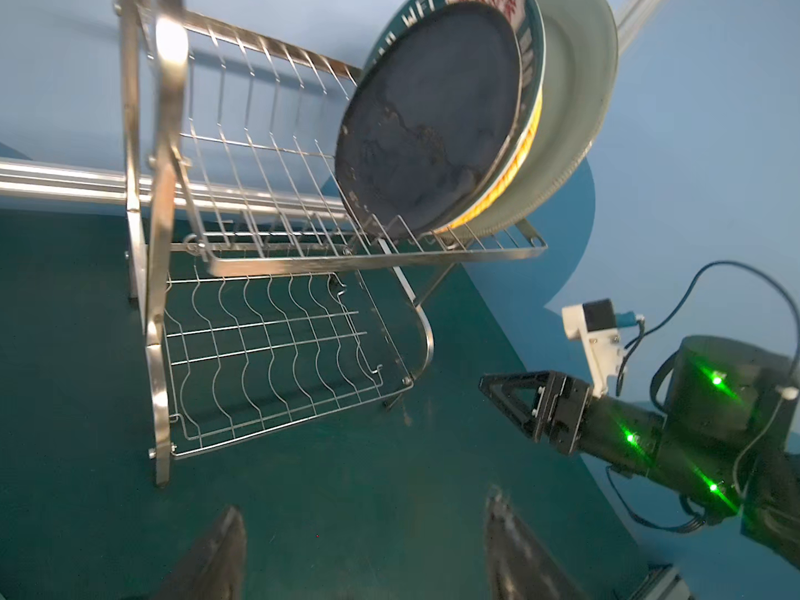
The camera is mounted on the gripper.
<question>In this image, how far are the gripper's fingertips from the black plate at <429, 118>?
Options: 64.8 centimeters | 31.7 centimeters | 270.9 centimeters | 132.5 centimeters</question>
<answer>31.7 centimeters</answer>
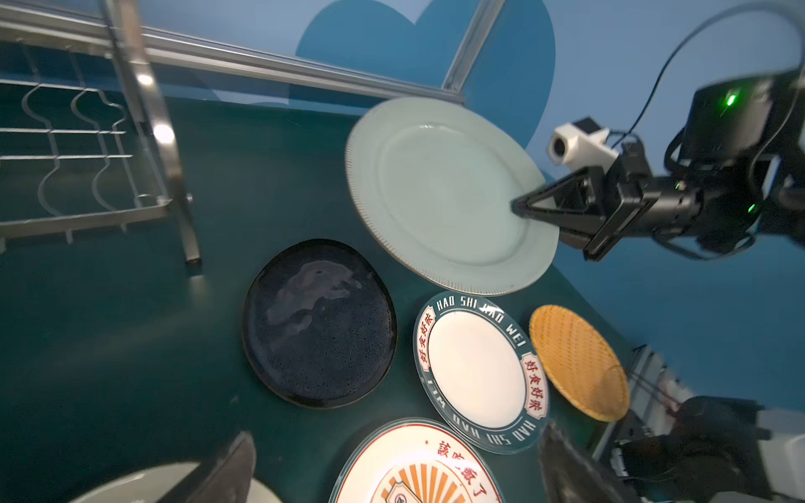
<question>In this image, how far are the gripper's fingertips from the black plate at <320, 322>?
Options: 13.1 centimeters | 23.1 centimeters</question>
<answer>23.1 centimeters</answer>
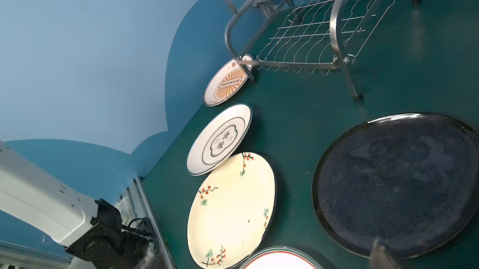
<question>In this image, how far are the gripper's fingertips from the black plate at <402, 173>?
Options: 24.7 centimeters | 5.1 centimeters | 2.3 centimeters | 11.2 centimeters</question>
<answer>24.7 centimeters</answer>
